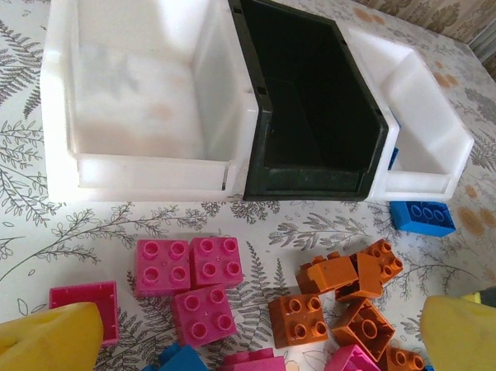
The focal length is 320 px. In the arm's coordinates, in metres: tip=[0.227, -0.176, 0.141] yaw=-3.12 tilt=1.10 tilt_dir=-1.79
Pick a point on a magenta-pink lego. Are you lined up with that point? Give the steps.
Magenta-pink lego: at (98, 293)
Going straight down, the gripper lands at: (184, 358)
Offset right in the picture ≈ -0.048 m
Offset up in the picture ≈ 0.031 m
Picture right, in the arm's axes = (cos(yaw), sin(yaw)) = (cos(-3.12), sin(-3.12)) = (-1.000, -0.022)
Picture up, in the arm's axes = (-sin(yaw), cos(yaw)) = (0.022, -1.000)
Move = offset right × picture right + offset up × picture up = -0.048 × (-1.000, -0.022) + 0.031 × (0.022, -1.000) = (0.049, -0.030) m
Target = tip + move = (0.227, -0.176) + (0.049, -0.030) = (0.276, -0.206) m
Distance to move = √(0.049² + (-0.030)²) = 0.057 m
Lined up (within 0.02 m)? 0.057 ≥ 0.02, so no
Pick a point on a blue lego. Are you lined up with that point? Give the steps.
Blue lego: at (419, 218)
Going straight down, the gripper lands at: (184, 358)
Offset right in the picture ≈ 0.221 m
Offset up in the picture ≈ 0.135 m
Picture right, in the arm's axes = (cos(yaw), sin(yaw)) = (cos(-3.12), sin(-3.12)) = (-1.000, -0.022)
Picture up, in the arm's axes = (-sin(yaw), cos(yaw)) = (0.022, -1.000)
Move = offset right × picture right + offset up × picture up = 0.221 × (-1.000, -0.022) + 0.135 × (0.022, -1.000) = (-0.218, -0.140) m
Target = tip + move = (0.227, -0.176) + (-0.218, -0.140) = (0.009, -0.316) m
Distance to move = √((-0.218)² + (-0.140)²) = 0.259 m
Lined up (within 0.02 m)? 0.259 ≥ 0.02, so no
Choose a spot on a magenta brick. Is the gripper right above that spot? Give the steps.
Magenta brick: at (203, 317)
Going straight down, the gripper lands at: (184, 358)
Offset right in the picture ≈ 0.012 m
Offset up in the picture ≈ 0.024 m
Picture right, in the arm's axes = (cos(yaw), sin(yaw)) = (cos(-3.12), sin(-3.12)) = (-1.000, -0.022)
Picture up, in the arm's axes = (-sin(yaw), cos(yaw)) = (0.022, -1.000)
Move = offset right × picture right + offset up × picture up = 0.012 × (-1.000, -0.022) + 0.024 × (0.022, -1.000) = (-0.011, -0.024) m
Target = tip + move = (0.227, -0.176) + (-0.011, -0.024) = (0.216, -0.200) m
Distance to move = √((-0.011)² + (-0.024)²) = 0.026 m
Lined up (within 0.02 m)? 0.026 ≥ 0.02, so no
